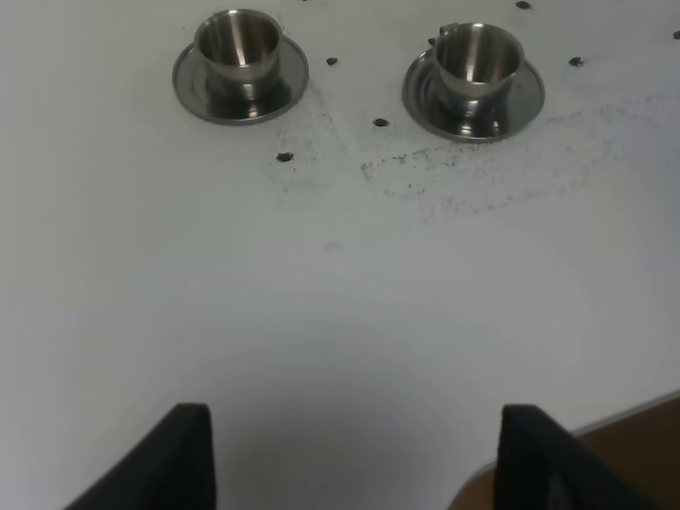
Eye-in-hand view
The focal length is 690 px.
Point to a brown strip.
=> x=619, y=450
